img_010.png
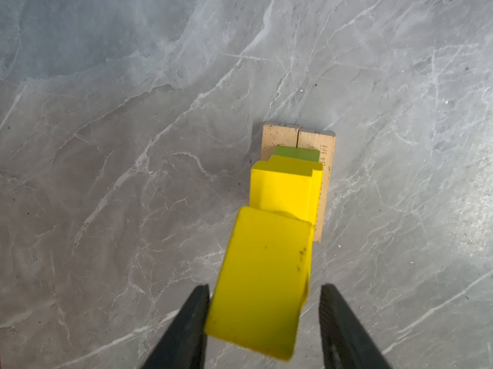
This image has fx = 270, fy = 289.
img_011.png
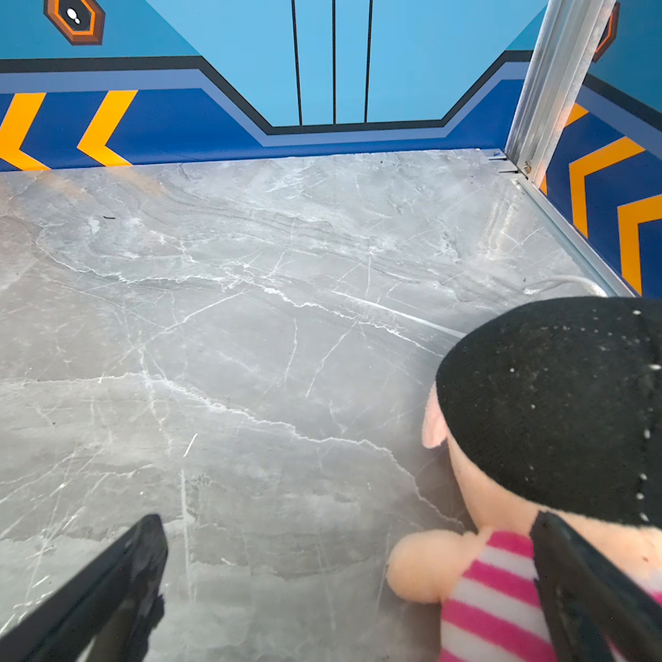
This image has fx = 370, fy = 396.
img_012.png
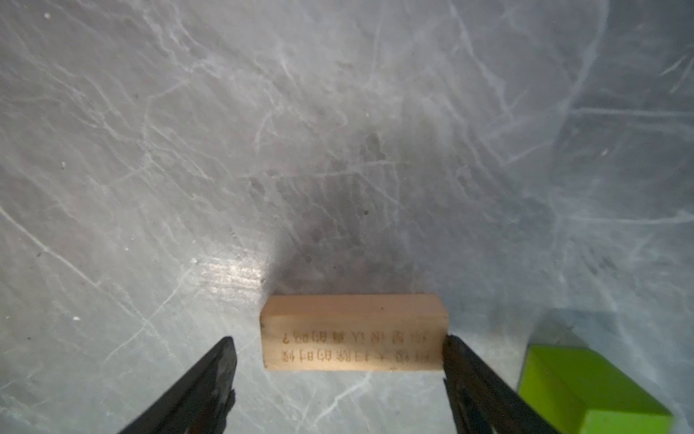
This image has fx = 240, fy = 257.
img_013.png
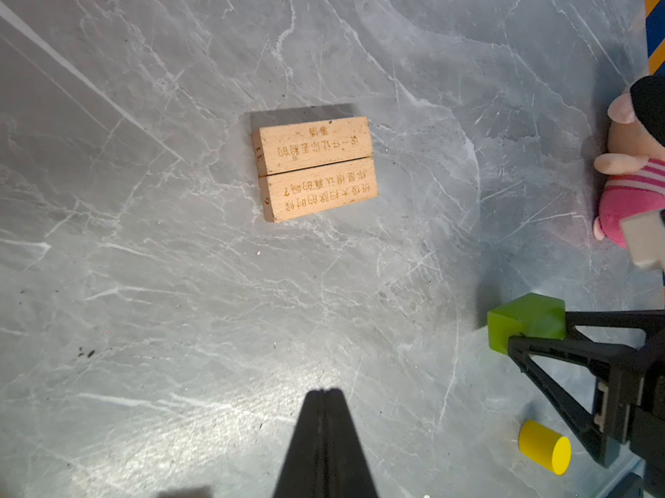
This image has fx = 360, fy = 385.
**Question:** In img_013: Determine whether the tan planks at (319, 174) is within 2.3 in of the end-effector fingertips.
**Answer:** Nope

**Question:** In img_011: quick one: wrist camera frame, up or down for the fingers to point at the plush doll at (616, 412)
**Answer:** Up

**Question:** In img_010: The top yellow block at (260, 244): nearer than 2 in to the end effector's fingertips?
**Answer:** Yep

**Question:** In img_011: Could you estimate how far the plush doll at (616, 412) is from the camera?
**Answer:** ~4 in

